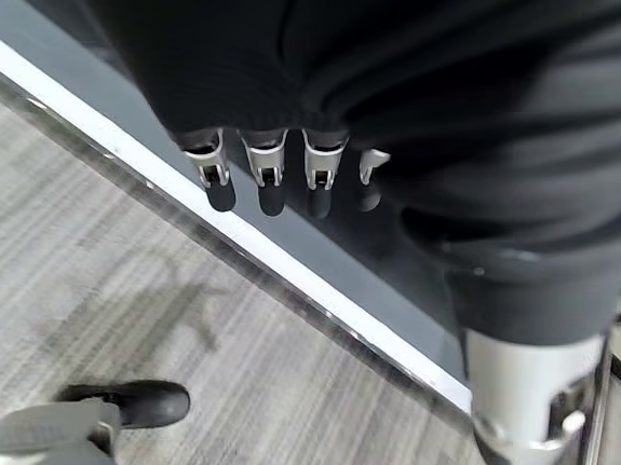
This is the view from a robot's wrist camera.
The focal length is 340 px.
Of the two, pixel [538, 310] and pixel [221, 330], which one is farther back? Pixel [221, 330].
Estimate the distance between the camera and pixel [187, 112]. 8.5 centimetres.
Which has the larger depth value, pixel [253, 288] or pixel [481, 269]? Pixel [253, 288].
Which is more close to camera, pixel [26, 31] or pixel [230, 100]? Pixel [230, 100].
What distance separates pixel [26, 31] from pixel [538, 310]? 63.0 centimetres.
What distance is there between pixel [187, 112] and pixel [230, 100]? 1.3 centimetres.
Compute the norm of the vector from pixel [253, 288] to pixel [221, 330]. 9.1 centimetres.
